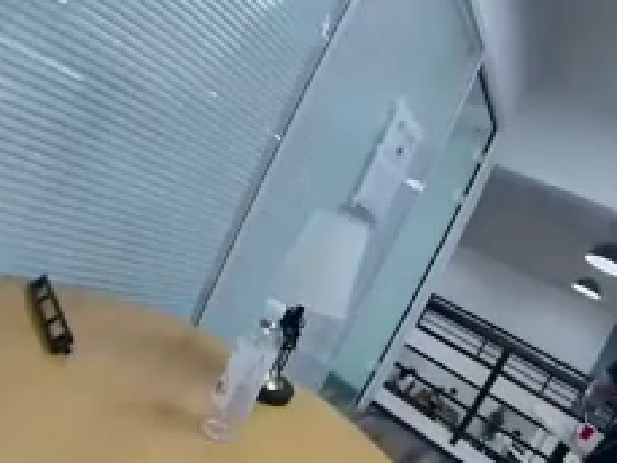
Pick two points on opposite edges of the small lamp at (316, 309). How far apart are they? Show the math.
Actual size ≈ 13.2 cm
Edge pixels: (276, 298), (344, 317)
Size in the image = √((344 − 276)² + (317 − 298)²) = 71 px
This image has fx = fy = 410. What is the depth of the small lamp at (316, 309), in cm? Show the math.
Distance = focal length × actual size / size in the image = 410 × 13.2 / 71 = 76.2 cm
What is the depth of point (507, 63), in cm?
210.9
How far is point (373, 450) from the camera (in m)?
0.779
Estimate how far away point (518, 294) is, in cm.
449.5
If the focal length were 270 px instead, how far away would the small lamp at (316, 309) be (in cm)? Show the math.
Distance = focal length × actual size / size in the image = 270 × 13.2 / 71 = 50.2 cm
